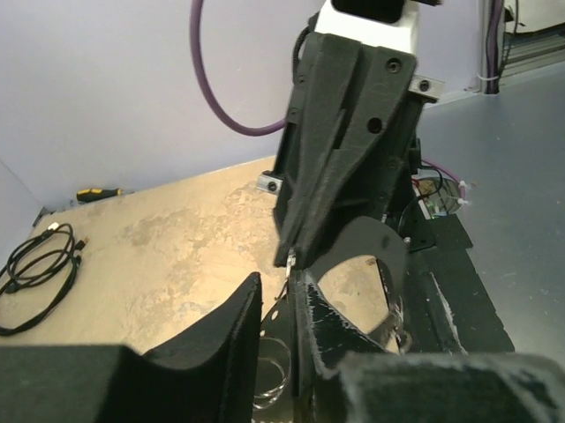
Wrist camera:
(1) Could you figure out which of the surface at (543,123) and the surface at (417,81) is farther away? Tell me briefly.
Solution: Farther: the surface at (543,123)
(2) how much farther is the surface at (236,195) compared to the surface at (458,222)
[cm] Tell me briefly.
Solution: About 21.8 cm.
(3) Which one is less deep in the scene, the surface at (466,336) or the surface at (140,35)? Tell me briefly.
Solution: The surface at (466,336).
(4) What distance separates the surface at (485,54) from the camera? [cm] Tell me briefly.
Solution: It's about 68.6 cm away.
